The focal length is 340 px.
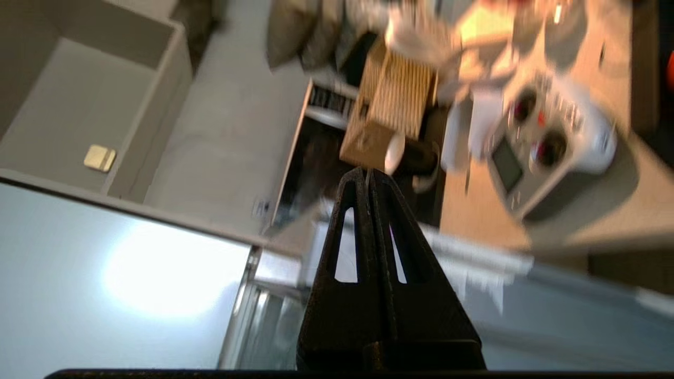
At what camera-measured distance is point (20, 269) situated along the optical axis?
24.98 inches

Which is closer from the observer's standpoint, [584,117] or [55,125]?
[584,117]

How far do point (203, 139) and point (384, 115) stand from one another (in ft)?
3.258

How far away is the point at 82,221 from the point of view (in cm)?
68.1

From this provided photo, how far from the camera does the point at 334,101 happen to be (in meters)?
1.197

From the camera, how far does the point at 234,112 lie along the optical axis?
63.62 inches

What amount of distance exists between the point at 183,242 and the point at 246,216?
2.556 ft

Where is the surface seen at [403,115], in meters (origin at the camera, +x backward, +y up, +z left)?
(-0.849, 0.187, -0.162)

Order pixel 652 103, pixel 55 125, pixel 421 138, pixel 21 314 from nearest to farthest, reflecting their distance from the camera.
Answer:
pixel 652 103
pixel 21 314
pixel 421 138
pixel 55 125

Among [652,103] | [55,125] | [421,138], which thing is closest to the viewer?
[652,103]

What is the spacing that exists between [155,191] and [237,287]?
0.872 metres

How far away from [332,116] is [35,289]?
88.9cm

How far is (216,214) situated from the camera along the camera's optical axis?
4.775ft

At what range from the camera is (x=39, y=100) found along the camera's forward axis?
1305 millimetres

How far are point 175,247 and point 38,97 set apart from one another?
1117 mm

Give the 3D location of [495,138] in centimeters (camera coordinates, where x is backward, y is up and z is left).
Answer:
(-52.5, 8.1, -24.5)

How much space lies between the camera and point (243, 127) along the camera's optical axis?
161.1cm

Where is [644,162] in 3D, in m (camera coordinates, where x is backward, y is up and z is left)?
(-0.354, 0.029, -0.324)

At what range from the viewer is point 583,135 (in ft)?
1.223

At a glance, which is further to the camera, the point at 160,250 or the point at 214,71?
the point at 214,71

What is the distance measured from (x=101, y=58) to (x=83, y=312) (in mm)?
1229

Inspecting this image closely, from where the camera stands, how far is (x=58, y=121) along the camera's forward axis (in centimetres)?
130.8

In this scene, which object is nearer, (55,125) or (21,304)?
(21,304)
